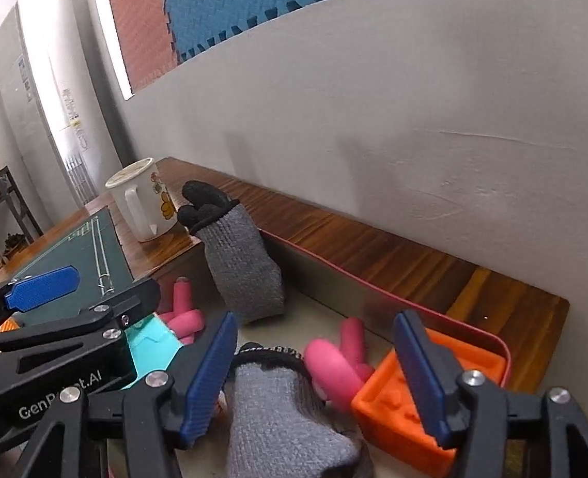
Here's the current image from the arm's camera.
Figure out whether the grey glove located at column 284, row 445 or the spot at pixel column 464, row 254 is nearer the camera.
The grey glove located at column 284, row 445 is closer to the camera.

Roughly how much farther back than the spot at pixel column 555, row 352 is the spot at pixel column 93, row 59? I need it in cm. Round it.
That's about 95 cm.

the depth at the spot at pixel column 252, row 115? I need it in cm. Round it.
That's 40 cm.

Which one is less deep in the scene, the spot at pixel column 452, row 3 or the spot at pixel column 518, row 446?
I'd say the spot at pixel column 518, row 446.

